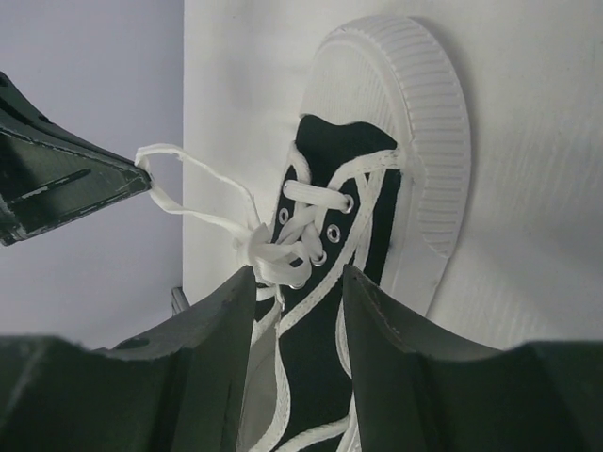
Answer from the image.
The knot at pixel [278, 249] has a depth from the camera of 17.4 cm.
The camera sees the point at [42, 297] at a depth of 65.3 cm.
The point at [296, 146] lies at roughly 19.8 cm from the camera.
